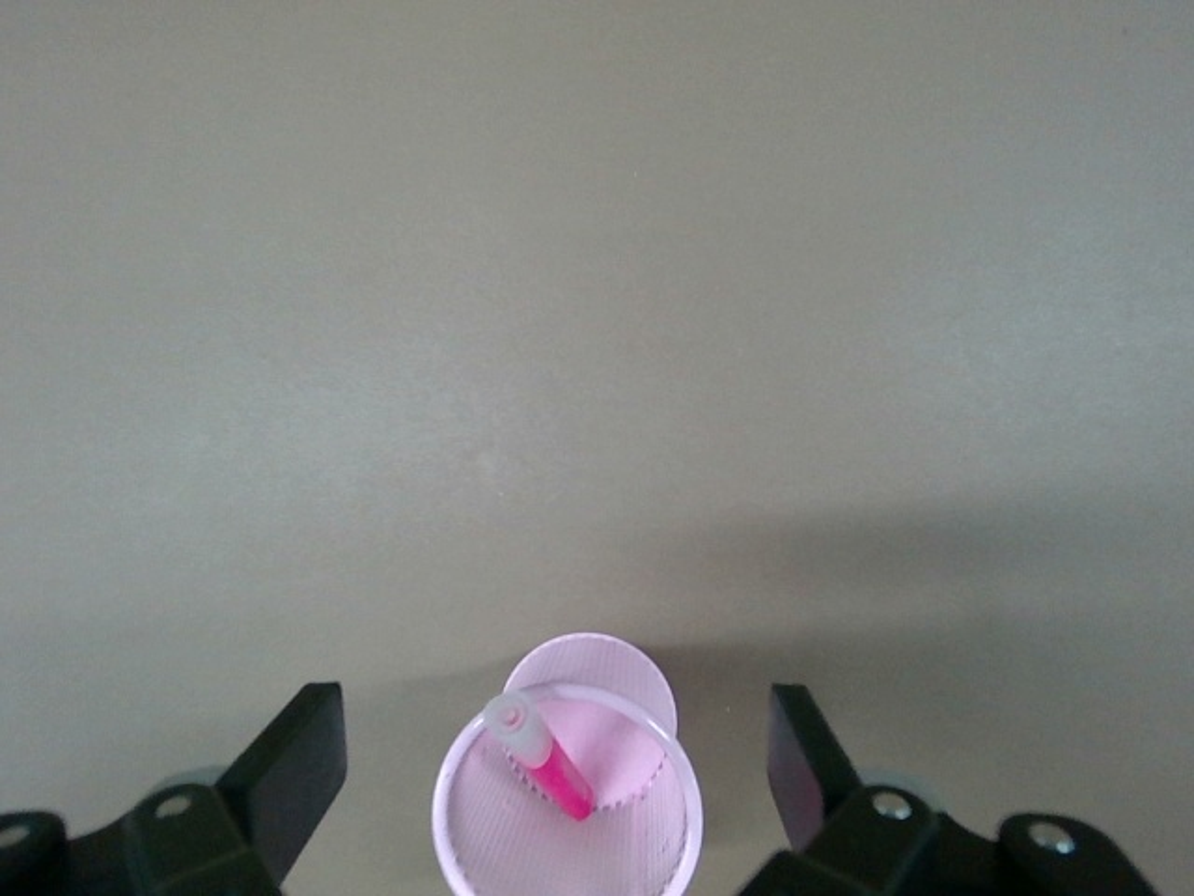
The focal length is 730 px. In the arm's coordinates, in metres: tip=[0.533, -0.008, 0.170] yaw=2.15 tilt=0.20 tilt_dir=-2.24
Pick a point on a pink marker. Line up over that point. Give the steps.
Pink marker: pixel (515, 723)
Going straight down, the gripper lands at: (606, 628)
Offset right in the image ≈ -0.022 m
Offset up in the image ≈ -0.015 m
Image right, in the arm's axes = (cos(yaw), sin(yaw)) = (cos(2.15), sin(2.15)) = (-0.547, 0.837)
Image up, in the arm's axes = (-sin(yaw), cos(yaw)) = (-0.837, -0.547)
Move = offset right × image right + offset up × image up = -0.022 × (-0.547, 0.837) + (-0.015) × (-0.837, -0.547) = (0.025, -0.010) m
Target = tip + move = (0.533, -0.008) + (0.025, -0.010) = (0.558, -0.018) m
Distance to move = √(0.025² + (-0.010)²) = 0.027 m
Already lined up (within 0.02 m)? 0.027 ≥ 0.02, so no
